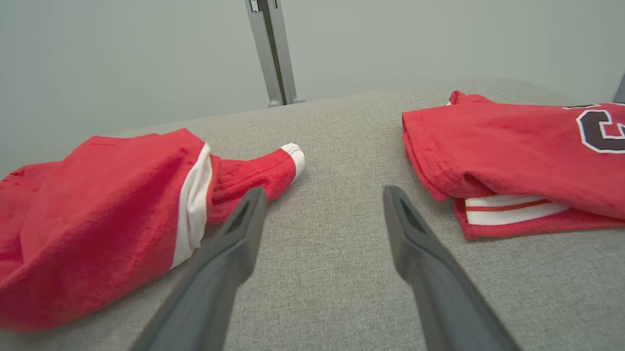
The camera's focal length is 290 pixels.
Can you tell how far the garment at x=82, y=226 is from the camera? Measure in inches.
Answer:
6.5in
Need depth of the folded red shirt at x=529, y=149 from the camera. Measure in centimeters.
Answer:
23.3cm
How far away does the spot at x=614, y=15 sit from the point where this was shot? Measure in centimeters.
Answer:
71.5cm
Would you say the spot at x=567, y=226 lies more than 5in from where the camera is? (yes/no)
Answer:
yes
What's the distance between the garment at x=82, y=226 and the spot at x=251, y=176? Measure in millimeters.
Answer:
119mm
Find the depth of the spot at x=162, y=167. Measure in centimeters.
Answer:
19.4cm
